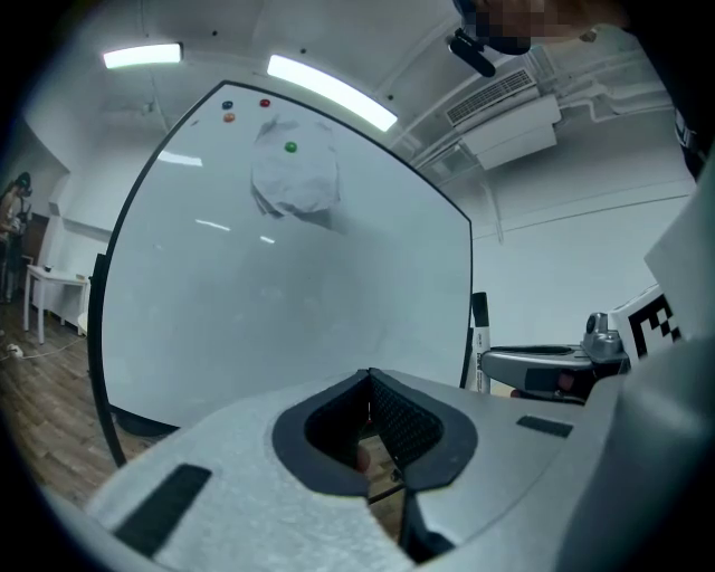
How far is the point at [330, 247] from the marker at [482, 341]? (in inches) Round it. Leave out the unit.
Answer:
13
How far is the point at [356, 268] from the point at [240, 287]? (in inches) Round it. Leave out the unit.
Answer:
10
How far is the point at [457, 170] from the point at [273, 143]? (in inches) Round it. Leave out the unit.
Answer:
89
How far is the point at [321, 199] from the point at [379, 177]? (in inches) Round it. Leave out the unit.
Answer:
10
In terms of distance from the camera, by what margin does the point at [330, 247] exceed the marker at [482, 341]? (in inches) Round it. Leave out the unit.
Answer:
9
How far away from the viewer does the point at [321, 199] sit? (in inches) Round it. Leave out the unit.
Answer:
14
Under 30 inches from the camera, the point at [457, 170]? (yes/no)
Answer:
No
How far is the point at [240, 287] from me, looking through this camera? (in inches) Round it. Leave out the unit.
Answer:
11
